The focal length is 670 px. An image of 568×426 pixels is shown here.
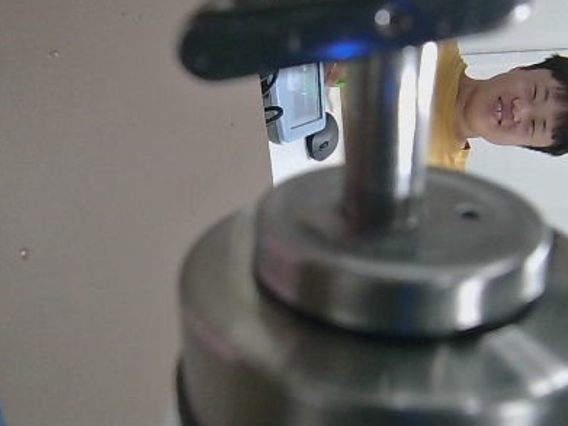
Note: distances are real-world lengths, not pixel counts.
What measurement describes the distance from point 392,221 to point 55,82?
10.11 inches

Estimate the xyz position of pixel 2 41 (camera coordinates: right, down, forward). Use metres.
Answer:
(-0.133, -0.081, 0.321)

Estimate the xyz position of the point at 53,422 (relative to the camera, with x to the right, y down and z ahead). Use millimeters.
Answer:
(-124, 112, 361)

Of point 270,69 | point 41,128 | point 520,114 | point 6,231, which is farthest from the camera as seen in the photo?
point 520,114

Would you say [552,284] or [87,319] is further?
[87,319]

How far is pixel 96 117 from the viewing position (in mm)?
393

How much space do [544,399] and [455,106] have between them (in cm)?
143.7

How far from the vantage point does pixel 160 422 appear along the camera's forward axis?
47.3 cm

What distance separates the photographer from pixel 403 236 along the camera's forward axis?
0.16m

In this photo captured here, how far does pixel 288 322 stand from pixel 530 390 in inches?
2.13

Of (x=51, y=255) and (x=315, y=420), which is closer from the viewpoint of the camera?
(x=315, y=420)

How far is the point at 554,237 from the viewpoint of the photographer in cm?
18.1

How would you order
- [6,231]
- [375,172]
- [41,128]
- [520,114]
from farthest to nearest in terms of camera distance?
[520,114]
[41,128]
[6,231]
[375,172]

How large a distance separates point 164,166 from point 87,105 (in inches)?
3.72

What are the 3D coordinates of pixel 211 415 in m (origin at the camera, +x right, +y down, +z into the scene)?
(-0.017, 0.048, 0.159)

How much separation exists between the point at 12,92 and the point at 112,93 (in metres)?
0.09

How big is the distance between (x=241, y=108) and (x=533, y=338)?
0.47m

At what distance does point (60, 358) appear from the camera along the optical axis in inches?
14.42

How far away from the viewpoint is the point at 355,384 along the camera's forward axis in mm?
138

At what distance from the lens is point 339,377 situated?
14.0 centimetres

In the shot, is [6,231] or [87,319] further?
[87,319]

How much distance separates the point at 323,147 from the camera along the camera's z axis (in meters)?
1.14

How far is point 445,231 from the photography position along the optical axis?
0.16 metres
